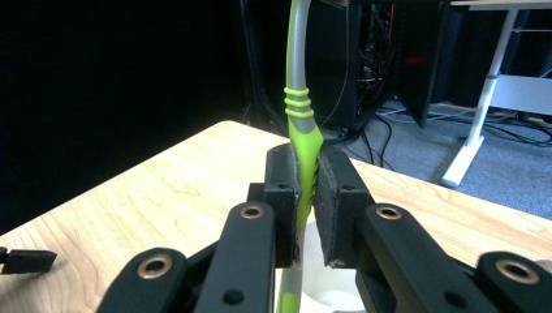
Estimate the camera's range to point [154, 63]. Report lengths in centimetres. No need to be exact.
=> ~99 centimetres
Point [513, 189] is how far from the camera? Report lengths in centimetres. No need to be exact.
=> ~118 centimetres
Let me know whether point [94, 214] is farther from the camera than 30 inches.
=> No
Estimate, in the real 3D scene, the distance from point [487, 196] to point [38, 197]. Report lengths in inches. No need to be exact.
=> ~63 inches
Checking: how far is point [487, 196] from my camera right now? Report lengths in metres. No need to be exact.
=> ~1.17 metres
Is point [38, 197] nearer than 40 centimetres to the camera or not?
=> No
